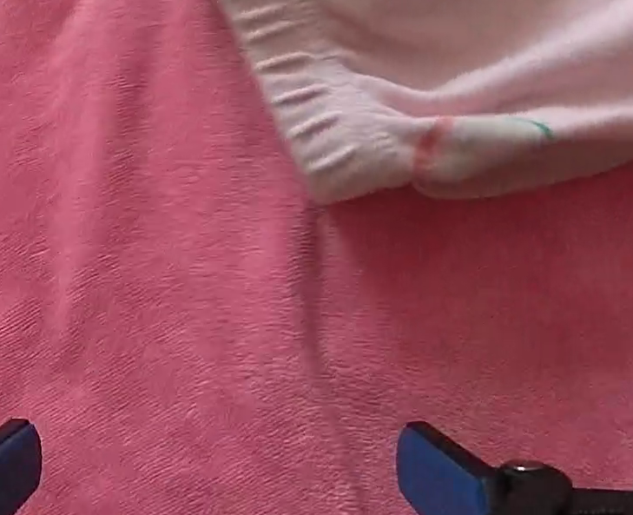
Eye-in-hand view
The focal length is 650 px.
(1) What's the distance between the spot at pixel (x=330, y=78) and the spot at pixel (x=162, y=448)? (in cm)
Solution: Around 11.9 cm.
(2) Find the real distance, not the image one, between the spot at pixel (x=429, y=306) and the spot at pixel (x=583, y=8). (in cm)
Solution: Around 11.1 cm.
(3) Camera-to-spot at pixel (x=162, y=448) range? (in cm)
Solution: Around 18.5 cm.
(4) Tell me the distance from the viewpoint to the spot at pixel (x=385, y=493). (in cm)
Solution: Around 18.1 cm.
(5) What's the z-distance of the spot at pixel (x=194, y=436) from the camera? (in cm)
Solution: Around 18.5 cm.
